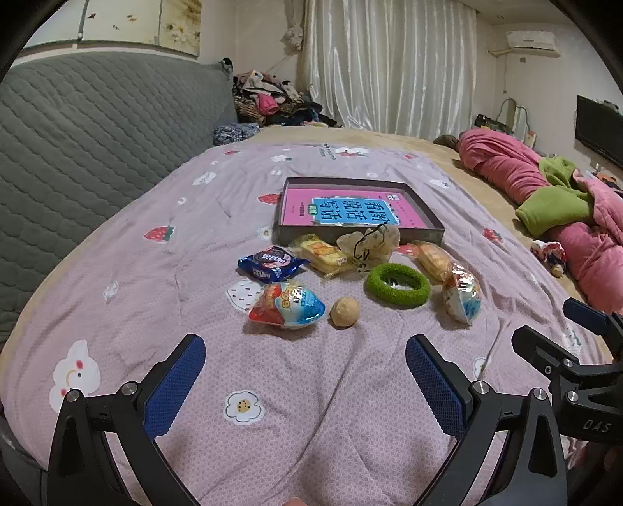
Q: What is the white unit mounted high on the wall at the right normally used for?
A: It is normally used to cool or heat the air in a room.
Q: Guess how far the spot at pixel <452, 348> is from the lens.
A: 8.6 in or so.
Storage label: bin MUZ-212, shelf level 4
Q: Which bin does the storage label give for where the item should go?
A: The label says it should go in bin MUZ-212.
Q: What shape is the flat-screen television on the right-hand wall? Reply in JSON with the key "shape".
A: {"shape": "rectangular"}
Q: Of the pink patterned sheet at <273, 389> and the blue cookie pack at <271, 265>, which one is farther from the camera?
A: the blue cookie pack
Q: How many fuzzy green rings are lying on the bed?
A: There is one fuzzy green ring on the bed.
